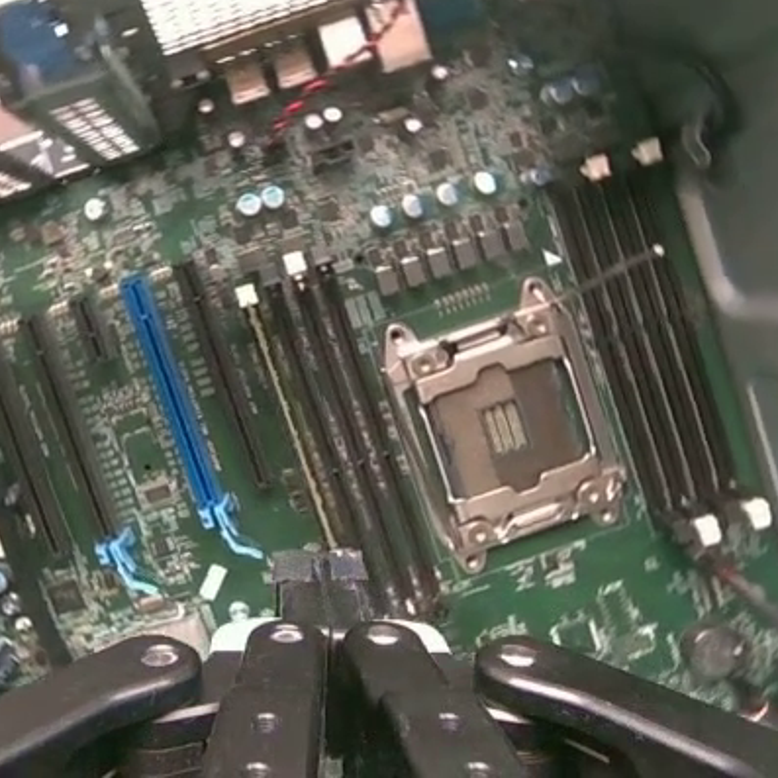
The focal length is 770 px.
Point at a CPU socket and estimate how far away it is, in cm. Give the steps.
Pixel: (510, 439)
Edge pixels: (472, 327), (537, 532)
Size in pixels = sqrt((537 - 472)^2 + (532 - 327)^2) = 215 px
Actual size ≈ 8.5 cm
Distance from the camera = focal length * actual size / size in pixels = 770 * 8.5 / 215 = 30.4 cm
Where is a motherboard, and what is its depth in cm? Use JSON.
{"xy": [385, 316], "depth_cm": 29.9}
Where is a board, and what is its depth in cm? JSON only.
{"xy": [459, 136], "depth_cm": 29.6}
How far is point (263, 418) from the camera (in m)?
0.300
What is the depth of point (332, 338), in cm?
29.8
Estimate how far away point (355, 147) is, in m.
0.295
